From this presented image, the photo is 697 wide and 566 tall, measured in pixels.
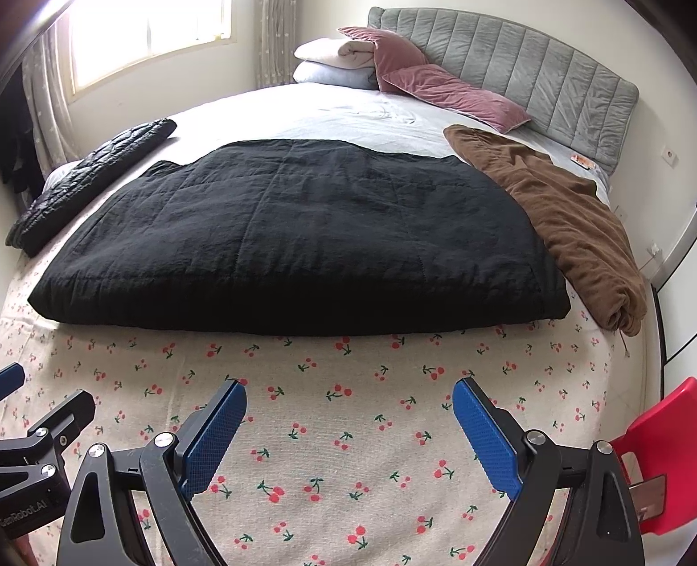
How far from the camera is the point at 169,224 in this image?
0.744 feet

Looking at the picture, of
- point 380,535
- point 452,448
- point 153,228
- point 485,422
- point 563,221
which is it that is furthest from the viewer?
point 563,221

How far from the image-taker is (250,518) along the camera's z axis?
121mm

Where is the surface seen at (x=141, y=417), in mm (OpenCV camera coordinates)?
(-167, 104, 153)

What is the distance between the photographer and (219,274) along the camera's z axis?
0.19 m

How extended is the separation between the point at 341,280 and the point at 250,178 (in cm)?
18.6

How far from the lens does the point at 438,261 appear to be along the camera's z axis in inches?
8.67

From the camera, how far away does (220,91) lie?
65.65 inches

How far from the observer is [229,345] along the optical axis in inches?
8.18

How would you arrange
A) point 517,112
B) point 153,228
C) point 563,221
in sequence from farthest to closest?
point 517,112
point 563,221
point 153,228

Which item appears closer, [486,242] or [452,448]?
[452,448]

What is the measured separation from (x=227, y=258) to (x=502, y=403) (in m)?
0.26

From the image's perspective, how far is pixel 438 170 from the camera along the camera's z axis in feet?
1.15

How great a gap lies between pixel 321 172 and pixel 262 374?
237mm

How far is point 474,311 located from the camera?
0.21 meters

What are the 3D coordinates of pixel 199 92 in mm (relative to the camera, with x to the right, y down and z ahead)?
(-1178, -1553, 1561)

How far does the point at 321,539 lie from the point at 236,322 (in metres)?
0.17

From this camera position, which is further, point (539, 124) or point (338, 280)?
point (539, 124)

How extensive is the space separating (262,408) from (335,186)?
232mm

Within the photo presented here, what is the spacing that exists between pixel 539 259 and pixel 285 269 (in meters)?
0.25

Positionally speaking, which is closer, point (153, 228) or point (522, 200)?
point (153, 228)

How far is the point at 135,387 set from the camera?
0.17m

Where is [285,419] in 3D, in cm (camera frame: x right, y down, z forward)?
(-4.5, 9.6, 17.4)
